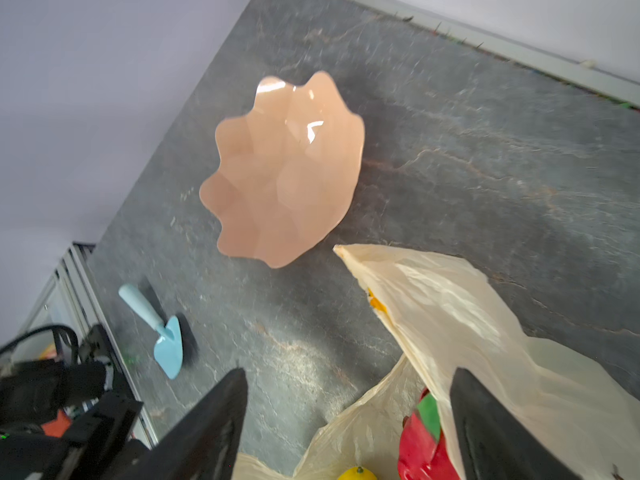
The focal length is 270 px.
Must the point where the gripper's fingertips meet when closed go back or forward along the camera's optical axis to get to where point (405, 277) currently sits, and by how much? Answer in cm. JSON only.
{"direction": "forward", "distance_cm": 10.2}

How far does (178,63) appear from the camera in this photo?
1.937ft

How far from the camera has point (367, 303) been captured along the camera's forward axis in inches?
13.19

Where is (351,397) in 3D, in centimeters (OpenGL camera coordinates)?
(4.0, -17.7, -32.7)

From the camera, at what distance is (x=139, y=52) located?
0.544 m

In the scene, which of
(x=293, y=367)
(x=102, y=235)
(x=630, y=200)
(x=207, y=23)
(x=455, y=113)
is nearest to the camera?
(x=630, y=200)

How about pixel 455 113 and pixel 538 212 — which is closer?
pixel 538 212

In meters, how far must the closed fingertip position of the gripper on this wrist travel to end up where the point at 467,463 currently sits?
0.043

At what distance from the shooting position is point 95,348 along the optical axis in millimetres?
560

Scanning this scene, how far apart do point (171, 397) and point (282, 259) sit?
315mm

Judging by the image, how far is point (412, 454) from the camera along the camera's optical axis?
0.207m

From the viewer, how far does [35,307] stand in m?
0.706

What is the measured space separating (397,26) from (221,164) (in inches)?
12.81

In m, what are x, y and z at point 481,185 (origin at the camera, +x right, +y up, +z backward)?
(0.187, 0.060, -0.292)

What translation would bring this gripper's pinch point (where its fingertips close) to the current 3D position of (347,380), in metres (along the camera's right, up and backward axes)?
(0.027, -0.112, -0.236)

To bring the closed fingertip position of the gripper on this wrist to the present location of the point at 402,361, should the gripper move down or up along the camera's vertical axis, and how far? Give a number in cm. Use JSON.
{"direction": "down", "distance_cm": 7.6}

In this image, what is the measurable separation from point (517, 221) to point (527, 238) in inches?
0.75

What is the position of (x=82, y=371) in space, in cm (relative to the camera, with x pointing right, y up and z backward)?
(-37.4, -19.5, -47.6)

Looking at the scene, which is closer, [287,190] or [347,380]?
[347,380]

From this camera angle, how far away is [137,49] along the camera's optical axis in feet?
1.765

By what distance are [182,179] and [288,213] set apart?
263mm

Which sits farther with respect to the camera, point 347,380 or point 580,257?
point 347,380

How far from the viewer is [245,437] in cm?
38.7

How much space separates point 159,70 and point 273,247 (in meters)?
0.473

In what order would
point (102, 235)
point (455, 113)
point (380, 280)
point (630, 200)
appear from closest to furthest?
point (380, 280), point (630, 200), point (455, 113), point (102, 235)

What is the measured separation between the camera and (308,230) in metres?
0.371

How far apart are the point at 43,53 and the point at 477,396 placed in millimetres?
711
